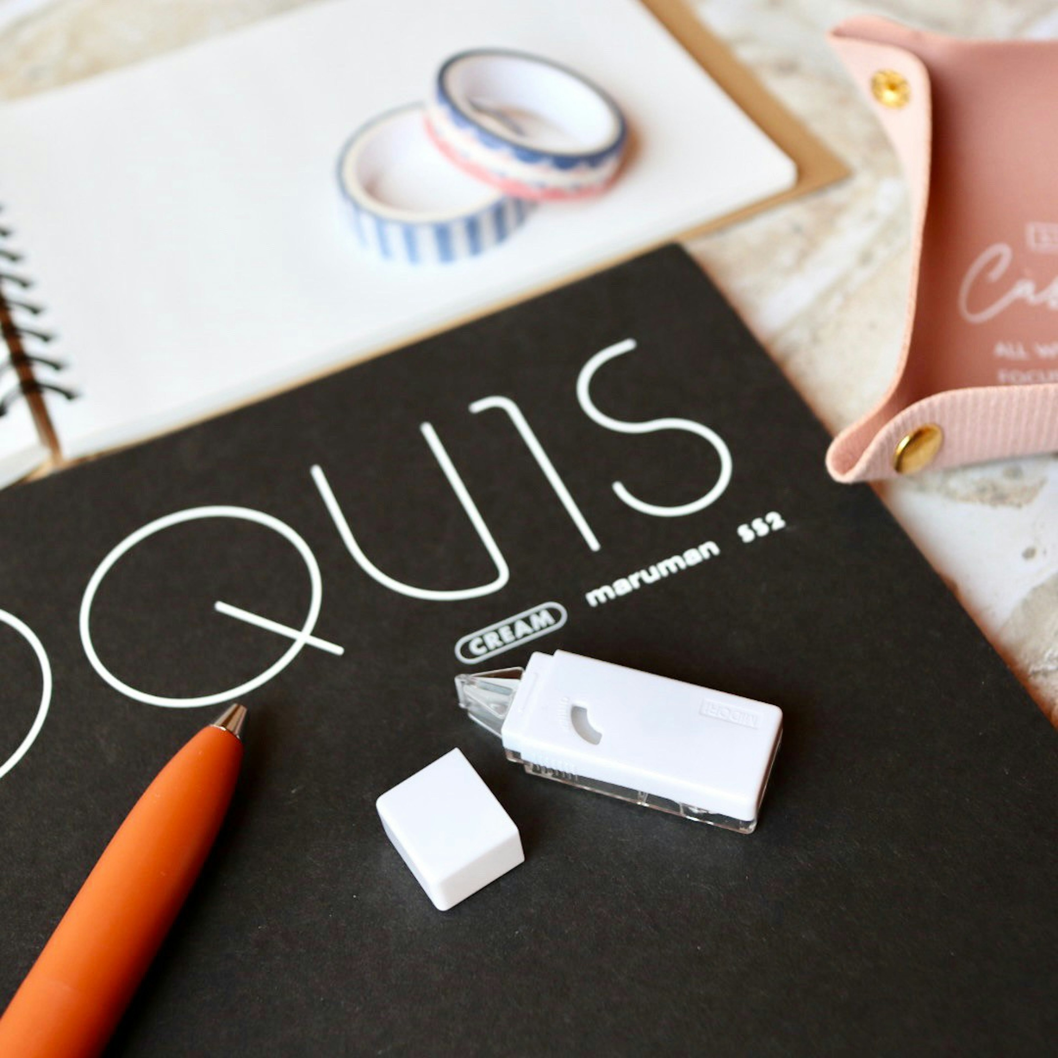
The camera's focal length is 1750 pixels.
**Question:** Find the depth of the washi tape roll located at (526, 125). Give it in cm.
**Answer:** 38.4 cm.

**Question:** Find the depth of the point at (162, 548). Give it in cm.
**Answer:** 32.1 cm.

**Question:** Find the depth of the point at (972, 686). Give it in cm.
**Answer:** 29.2 cm.

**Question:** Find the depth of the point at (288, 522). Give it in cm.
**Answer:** 32.3 cm.

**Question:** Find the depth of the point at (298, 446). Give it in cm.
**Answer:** 33.4 cm.

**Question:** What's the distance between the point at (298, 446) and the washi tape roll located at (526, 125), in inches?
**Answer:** 3.9 in.

